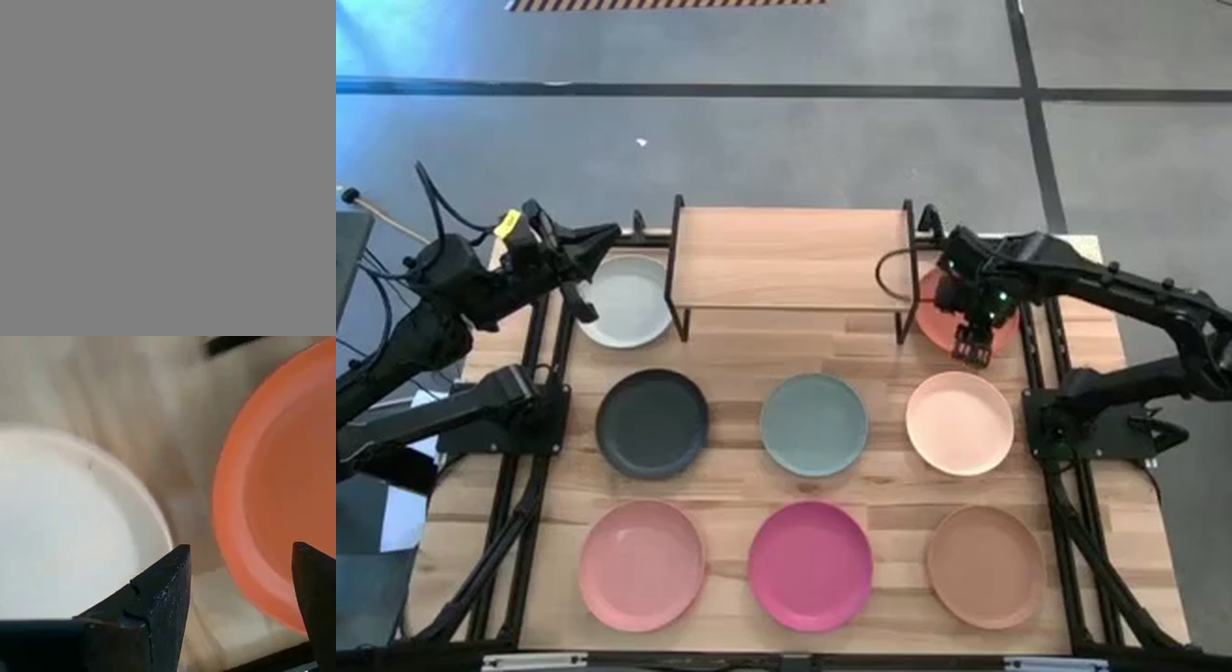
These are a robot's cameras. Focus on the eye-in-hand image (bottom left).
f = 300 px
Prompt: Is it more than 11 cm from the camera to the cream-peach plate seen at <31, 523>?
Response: yep

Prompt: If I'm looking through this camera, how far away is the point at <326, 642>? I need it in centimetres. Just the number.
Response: 7.5

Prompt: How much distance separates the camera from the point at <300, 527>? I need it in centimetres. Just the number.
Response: 20.1

